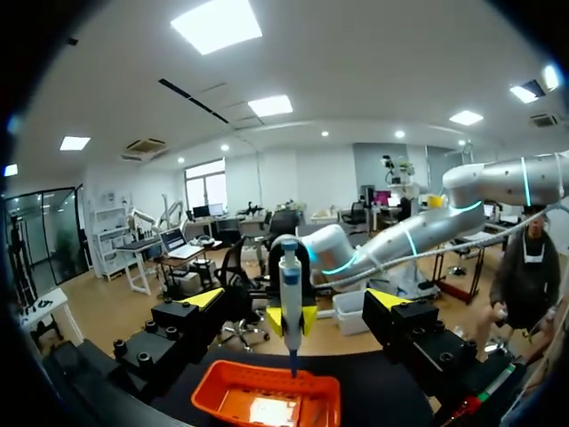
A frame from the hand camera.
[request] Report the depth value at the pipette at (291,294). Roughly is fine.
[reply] 0.2 metres.
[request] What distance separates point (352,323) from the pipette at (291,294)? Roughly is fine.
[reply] 1.5 metres.
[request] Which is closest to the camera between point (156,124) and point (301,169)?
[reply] Point (156,124).
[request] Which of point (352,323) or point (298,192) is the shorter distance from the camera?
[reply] Point (352,323).
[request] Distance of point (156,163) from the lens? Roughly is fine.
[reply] 3.9 metres.
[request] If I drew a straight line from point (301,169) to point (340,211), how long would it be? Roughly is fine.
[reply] 1.5 metres.
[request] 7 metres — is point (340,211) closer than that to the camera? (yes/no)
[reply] Yes.
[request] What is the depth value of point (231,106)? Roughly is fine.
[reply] 2.3 metres.
